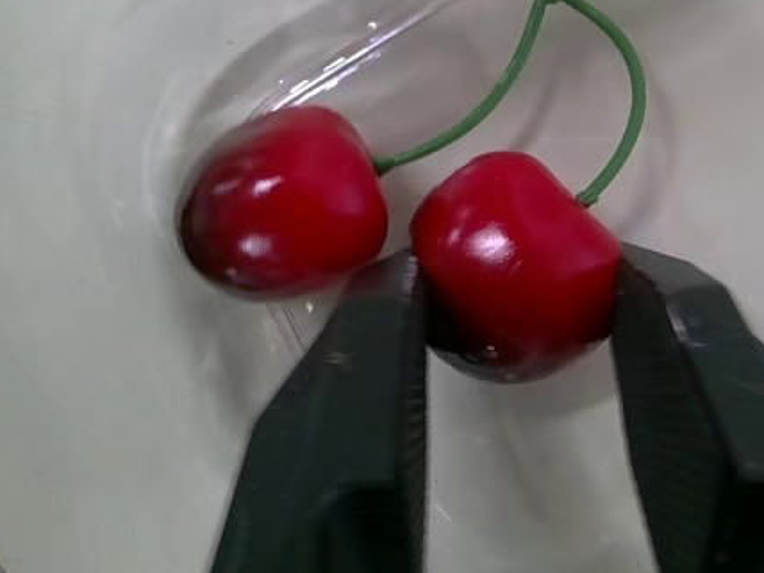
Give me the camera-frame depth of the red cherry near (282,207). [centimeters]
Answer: 9.4 centimeters
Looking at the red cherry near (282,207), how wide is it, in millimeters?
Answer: 29 millimeters
